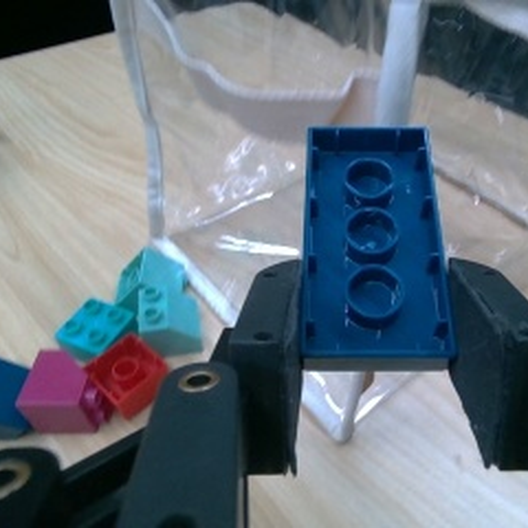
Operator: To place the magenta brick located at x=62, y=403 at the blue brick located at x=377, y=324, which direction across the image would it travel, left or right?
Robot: right
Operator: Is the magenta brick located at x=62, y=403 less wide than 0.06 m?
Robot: Yes.
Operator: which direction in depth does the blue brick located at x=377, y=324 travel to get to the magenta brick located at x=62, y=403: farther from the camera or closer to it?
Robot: farther
